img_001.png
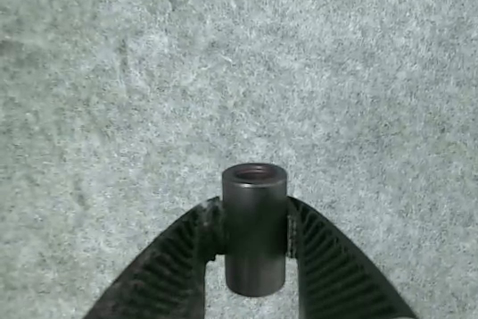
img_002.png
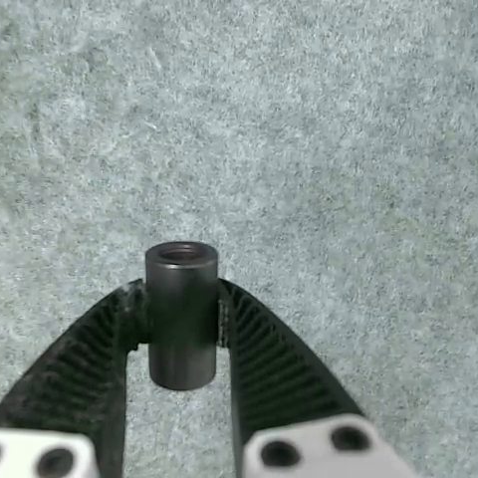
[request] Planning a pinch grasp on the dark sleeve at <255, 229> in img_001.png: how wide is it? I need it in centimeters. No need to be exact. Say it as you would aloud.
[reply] Two centimetres
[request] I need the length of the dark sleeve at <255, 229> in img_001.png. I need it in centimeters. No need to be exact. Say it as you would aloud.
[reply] Four centimetres
